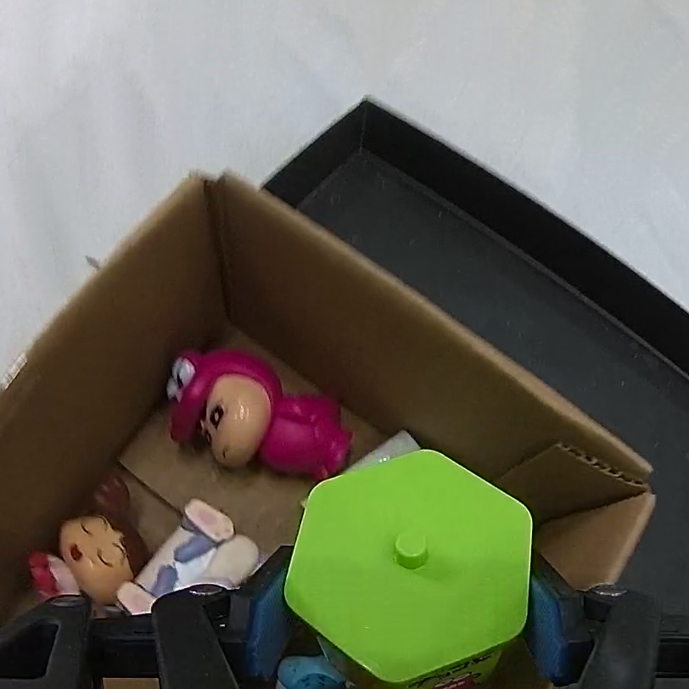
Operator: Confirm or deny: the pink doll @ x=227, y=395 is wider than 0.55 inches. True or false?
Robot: True.
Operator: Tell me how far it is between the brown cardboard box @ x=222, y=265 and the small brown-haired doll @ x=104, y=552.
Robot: Roughly 4.2 inches in a straight line.
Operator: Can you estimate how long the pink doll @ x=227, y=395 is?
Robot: It measures roughly 2.3 inches.
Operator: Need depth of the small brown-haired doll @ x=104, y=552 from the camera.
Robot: 7.5 inches, roughly.
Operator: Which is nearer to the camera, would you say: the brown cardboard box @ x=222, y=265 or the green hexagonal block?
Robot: The green hexagonal block is the nearer one.
